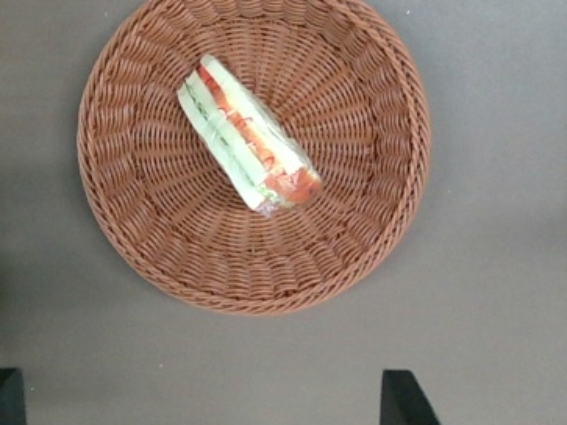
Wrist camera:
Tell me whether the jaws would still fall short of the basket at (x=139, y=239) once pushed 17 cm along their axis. Yes.
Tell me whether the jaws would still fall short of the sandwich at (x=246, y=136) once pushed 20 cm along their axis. Yes.
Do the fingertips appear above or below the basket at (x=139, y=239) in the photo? Below.
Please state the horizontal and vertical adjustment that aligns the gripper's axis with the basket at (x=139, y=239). 88 mm left, then 61 mm down.
